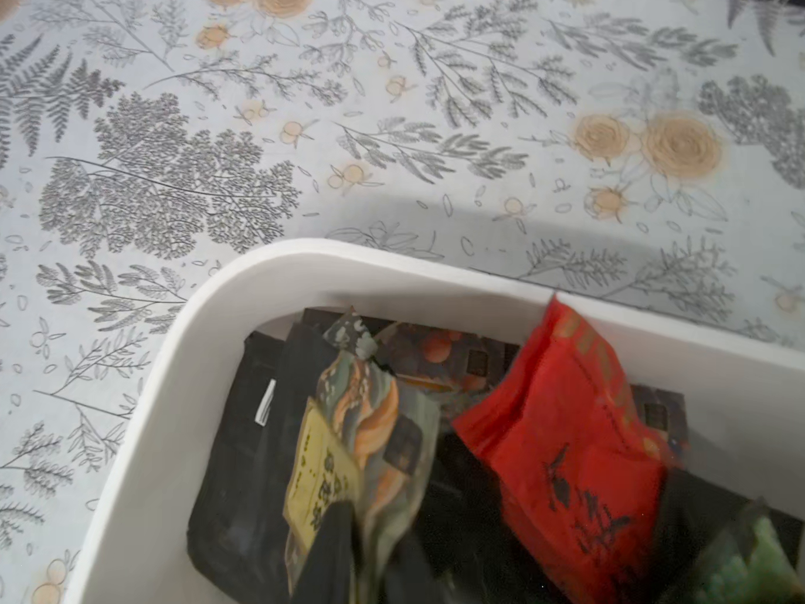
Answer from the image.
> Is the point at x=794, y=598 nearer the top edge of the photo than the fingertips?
no
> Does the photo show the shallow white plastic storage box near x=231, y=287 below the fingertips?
no
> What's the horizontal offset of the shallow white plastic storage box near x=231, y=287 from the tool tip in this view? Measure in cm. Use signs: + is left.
4.8
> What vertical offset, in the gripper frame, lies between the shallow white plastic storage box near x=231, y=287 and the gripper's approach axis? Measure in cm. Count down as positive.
-2.8
